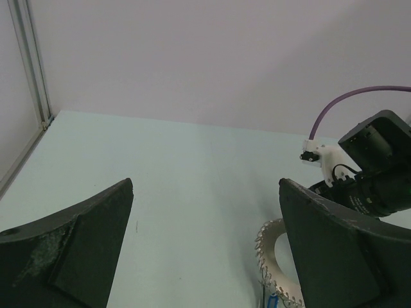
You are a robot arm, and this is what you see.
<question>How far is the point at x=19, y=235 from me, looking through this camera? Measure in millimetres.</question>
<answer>68 mm</answer>
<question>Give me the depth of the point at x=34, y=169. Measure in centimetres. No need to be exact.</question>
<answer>52 cm</answer>
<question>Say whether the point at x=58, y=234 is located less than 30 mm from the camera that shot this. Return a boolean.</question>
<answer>false</answer>
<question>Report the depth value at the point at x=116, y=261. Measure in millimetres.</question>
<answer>125 mm</answer>
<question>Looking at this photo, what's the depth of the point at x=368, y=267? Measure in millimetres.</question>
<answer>68 mm</answer>
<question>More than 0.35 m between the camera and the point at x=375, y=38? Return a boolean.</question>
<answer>true</answer>
